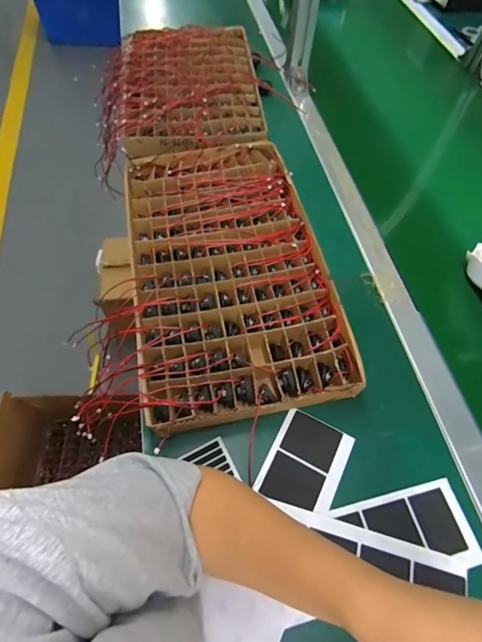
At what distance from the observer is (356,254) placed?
1.857 ft

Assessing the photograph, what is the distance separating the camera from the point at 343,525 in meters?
0.388

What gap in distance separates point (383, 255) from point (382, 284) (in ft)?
0.175

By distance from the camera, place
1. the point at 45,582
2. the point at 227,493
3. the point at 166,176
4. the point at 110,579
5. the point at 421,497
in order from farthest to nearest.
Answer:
the point at 166,176
the point at 421,497
the point at 227,493
the point at 110,579
the point at 45,582

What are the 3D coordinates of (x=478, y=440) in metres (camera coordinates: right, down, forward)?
(0.275, 0.138, 0.431)

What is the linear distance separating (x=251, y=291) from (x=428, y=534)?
332 millimetres

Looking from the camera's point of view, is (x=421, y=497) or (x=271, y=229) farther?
(x=271, y=229)

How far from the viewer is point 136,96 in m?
0.709

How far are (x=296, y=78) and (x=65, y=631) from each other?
0.916m

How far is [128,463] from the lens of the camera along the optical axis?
32.6 cm

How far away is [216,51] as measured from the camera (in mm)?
795

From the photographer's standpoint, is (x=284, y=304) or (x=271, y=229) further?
(x=271, y=229)

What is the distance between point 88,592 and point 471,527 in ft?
1.239

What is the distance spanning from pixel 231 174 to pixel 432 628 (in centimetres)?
56.9

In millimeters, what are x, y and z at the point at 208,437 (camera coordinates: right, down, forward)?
(-38, 134, 431)

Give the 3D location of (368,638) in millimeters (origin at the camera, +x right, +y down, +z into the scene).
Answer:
(65, 162, 190)

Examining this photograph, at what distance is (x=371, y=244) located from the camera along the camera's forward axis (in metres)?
0.574

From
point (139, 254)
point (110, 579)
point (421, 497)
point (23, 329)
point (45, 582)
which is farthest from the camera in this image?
point (23, 329)

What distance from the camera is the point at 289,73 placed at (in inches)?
30.86

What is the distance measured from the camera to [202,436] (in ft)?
1.411

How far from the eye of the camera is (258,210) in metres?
0.553

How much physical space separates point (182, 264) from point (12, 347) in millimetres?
1434

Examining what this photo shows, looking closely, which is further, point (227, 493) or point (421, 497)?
point (421, 497)
